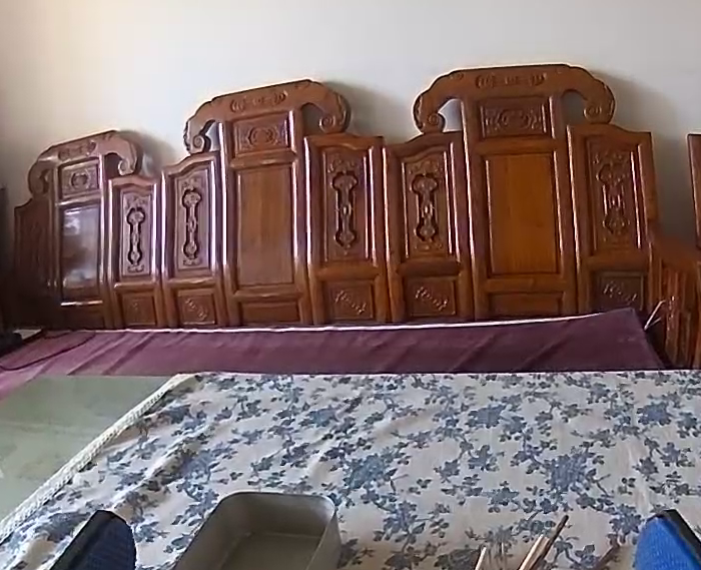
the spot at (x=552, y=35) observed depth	1484 millimeters
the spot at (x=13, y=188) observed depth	2129 millimeters
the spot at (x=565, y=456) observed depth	676 millimeters
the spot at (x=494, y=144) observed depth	1546 millimeters
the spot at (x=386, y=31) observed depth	1617 millimeters
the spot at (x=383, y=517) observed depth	608 millimeters
